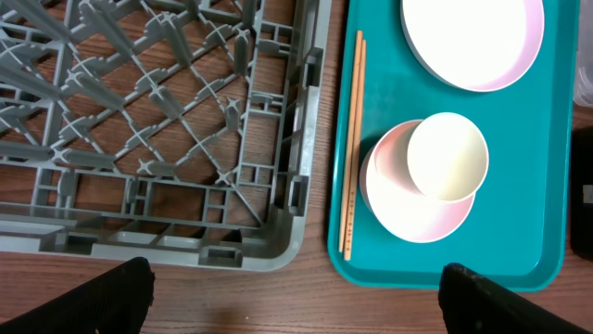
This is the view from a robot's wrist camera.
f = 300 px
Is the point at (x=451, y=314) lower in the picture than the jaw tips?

Yes.

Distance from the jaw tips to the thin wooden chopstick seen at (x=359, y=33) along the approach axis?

Approximately 0.286 metres.

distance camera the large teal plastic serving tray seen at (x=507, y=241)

Approximately 0.367 metres.

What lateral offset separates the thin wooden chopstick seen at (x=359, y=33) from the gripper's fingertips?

0.067 metres to the right.

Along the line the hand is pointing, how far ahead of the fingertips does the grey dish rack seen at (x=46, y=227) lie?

Approximately 0.094 metres.

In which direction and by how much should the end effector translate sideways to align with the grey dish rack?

0.171 metres to the left.

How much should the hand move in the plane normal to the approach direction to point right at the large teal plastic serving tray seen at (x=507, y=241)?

0.259 metres to the right, 0.171 metres down.

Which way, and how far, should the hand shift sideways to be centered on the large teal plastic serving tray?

0.259 metres to the right.

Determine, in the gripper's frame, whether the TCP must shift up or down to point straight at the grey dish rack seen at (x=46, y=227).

Down.

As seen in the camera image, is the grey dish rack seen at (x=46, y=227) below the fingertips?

No.

